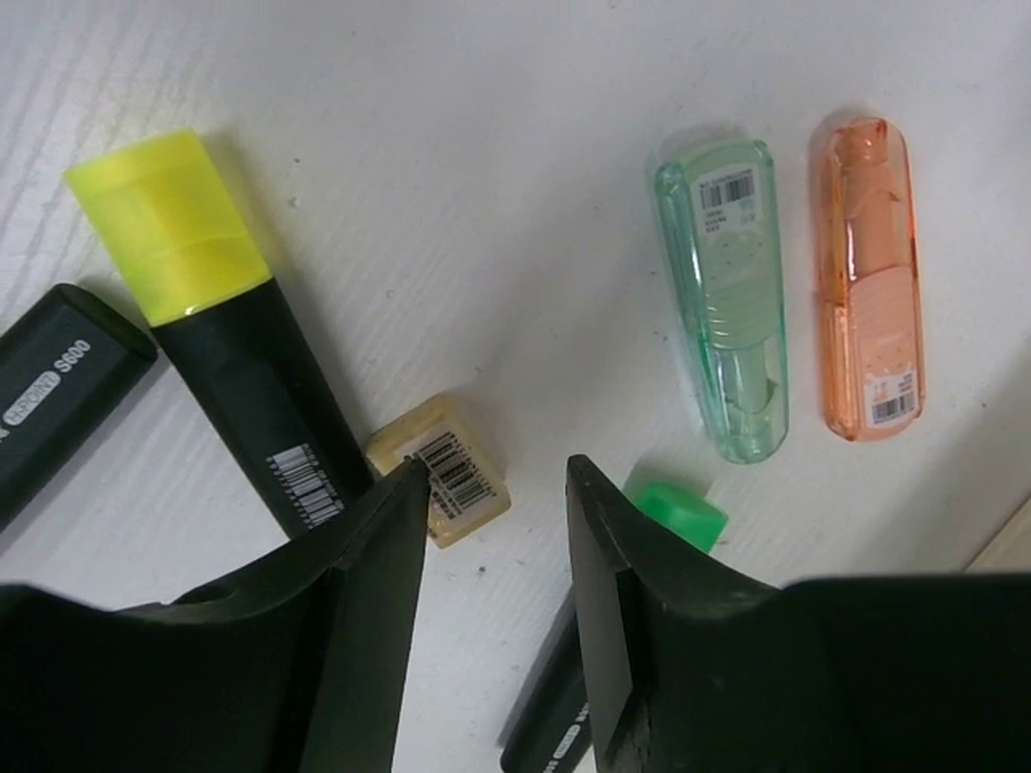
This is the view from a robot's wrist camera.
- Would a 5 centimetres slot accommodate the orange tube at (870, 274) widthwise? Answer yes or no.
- Yes.
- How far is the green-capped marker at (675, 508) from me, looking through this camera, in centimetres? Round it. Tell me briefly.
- The green-capped marker at (675, 508) sits 17 centimetres from the camera.
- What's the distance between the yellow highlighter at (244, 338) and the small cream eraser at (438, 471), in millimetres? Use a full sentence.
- The Euclidean distance from the yellow highlighter at (244, 338) to the small cream eraser at (438, 471) measures 51 millimetres.
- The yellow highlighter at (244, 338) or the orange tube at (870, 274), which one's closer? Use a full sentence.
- The orange tube at (870, 274) and the yellow highlighter at (244, 338) differ in depth, and the closer of them is the yellow highlighter.
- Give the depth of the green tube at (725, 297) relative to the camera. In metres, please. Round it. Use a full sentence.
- The green tube at (725, 297) is at a depth of 0.15 metres.
